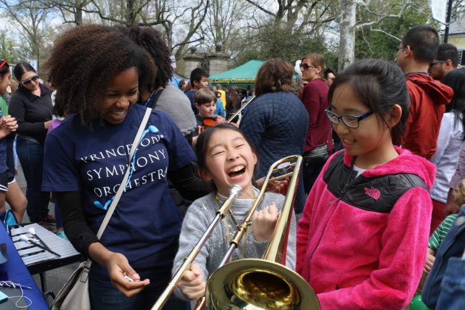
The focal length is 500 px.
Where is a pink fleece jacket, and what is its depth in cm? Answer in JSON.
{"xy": [366, 240], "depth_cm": 120.0}
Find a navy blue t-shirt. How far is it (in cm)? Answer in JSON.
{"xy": [140, 196], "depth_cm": 138.0}
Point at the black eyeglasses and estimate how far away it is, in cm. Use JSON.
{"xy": [347, 118], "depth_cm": 124.6}
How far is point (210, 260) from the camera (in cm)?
134.3
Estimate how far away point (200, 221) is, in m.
1.34
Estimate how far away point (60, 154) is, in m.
1.32
